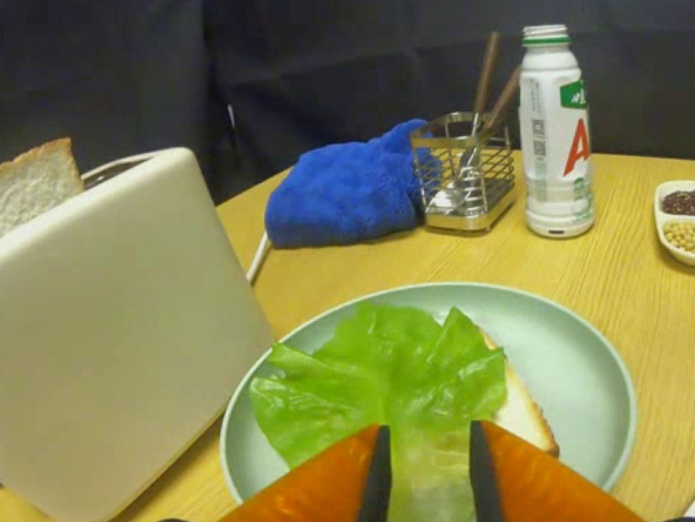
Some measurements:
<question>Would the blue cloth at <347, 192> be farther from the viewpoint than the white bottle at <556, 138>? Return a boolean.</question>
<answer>true</answer>
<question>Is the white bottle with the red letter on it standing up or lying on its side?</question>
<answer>Standing upright</answer>
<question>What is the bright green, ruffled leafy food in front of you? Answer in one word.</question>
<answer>Lettuce</answer>
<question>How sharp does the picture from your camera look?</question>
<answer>The picture is somewhat soft and lacks fine detail, though the main objects are still easy to make out.</answer>
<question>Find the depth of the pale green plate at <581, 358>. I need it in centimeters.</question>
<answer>roughly 21.0 cm</answer>
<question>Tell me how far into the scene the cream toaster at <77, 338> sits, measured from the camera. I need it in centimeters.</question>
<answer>roughly 18.7 cm</answer>
